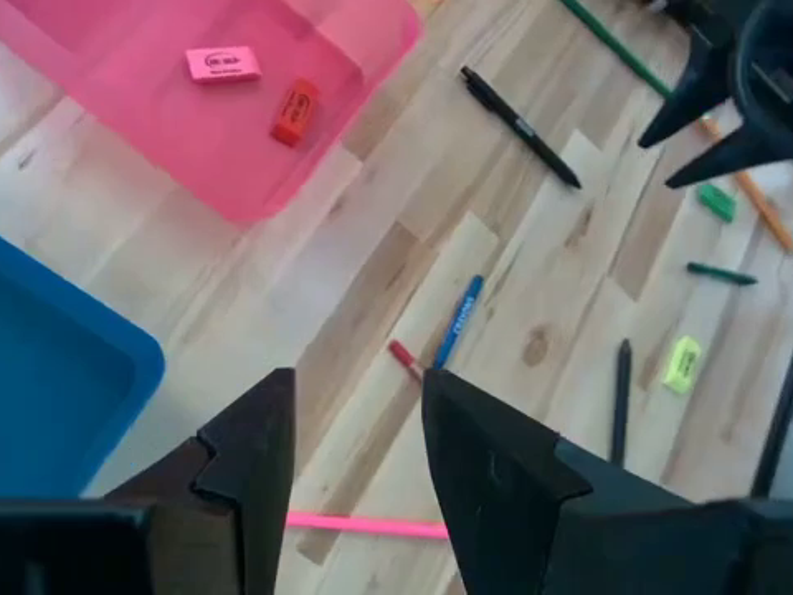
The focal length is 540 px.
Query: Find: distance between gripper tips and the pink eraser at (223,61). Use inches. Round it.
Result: Roughly 13 inches.
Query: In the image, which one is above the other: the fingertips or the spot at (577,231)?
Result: The spot at (577,231) appears above the fingertips in the image.
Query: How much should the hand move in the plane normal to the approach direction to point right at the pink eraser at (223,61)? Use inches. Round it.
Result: It's 3 inches left and 3 inches up in the gripper's frame.
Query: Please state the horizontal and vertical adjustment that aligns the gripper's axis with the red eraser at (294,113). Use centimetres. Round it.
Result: Aligning the claw with the red eraser at (294,113) in the gripper's own frame takes 3 centimetres left and 5 centimetres up.
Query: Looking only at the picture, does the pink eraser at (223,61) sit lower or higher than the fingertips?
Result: In the picture, the pink eraser at (223,61) appears higher than the fingertips.
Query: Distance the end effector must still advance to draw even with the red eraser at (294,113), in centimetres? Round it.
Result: The red eraser at (294,113) is 31 centimetres ahead.
